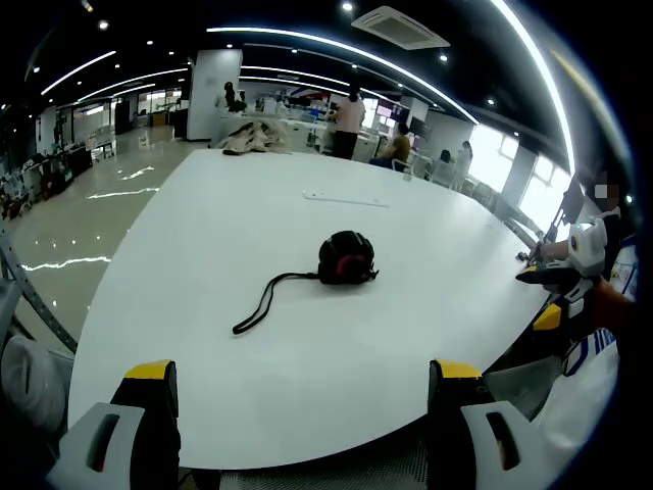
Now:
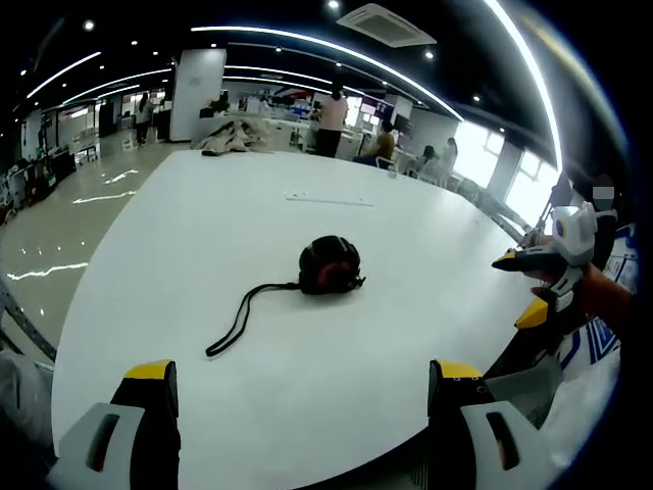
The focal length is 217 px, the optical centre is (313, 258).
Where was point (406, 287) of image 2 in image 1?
[417, 283]
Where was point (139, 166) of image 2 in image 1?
[156, 164]
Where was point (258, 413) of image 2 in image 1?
[275, 391]
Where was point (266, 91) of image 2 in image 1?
[283, 91]
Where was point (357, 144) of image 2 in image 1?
[373, 146]
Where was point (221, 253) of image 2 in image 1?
[245, 245]
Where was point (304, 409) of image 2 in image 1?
[318, 389]
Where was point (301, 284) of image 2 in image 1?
[320, 274]
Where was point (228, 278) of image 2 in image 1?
[250, 267]
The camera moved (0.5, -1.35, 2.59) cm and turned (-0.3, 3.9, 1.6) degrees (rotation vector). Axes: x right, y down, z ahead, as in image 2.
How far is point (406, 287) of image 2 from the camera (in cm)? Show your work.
In image 1: (417, 283)
Lens distortion: too large to triangulate
Depth by eye ~ 39.1 cm
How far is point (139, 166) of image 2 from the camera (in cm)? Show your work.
In image 1: (156, 164)
Lens distortion: too large to triangulate
Depth by eye ~ 249.8 cm
